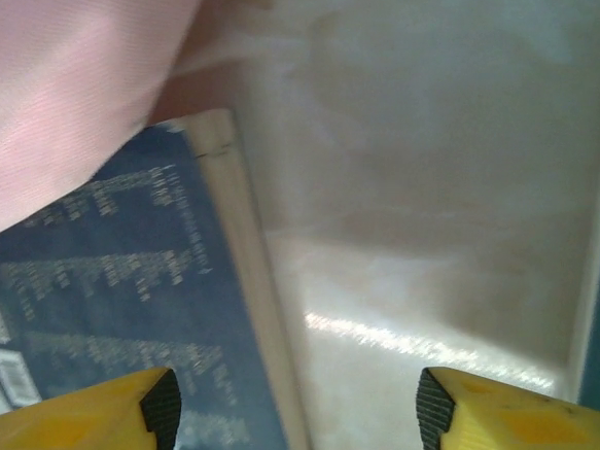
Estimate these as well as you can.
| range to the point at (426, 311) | 109 millimetres |
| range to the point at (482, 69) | 89 millimetres |
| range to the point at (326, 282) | 120 millimetres |
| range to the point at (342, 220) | 113 millimetres |
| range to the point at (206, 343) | 135 millimetres |
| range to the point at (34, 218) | 154 millimetres |
